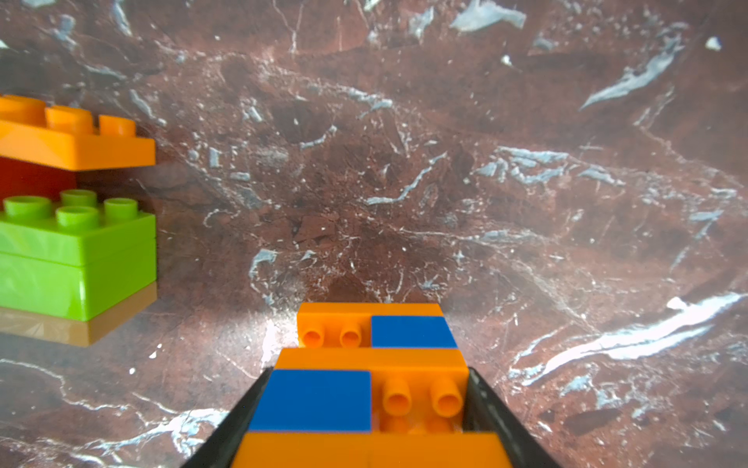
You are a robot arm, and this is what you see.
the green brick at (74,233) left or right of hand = Left.
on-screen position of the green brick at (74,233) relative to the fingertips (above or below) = Above.
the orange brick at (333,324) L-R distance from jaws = Left: 1.5 centimetres.
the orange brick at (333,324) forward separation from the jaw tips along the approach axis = 2.2 centimetres.
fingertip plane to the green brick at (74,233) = 1.1 centimetres.
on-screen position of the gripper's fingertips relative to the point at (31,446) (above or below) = Above.
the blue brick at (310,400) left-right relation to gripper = Left.
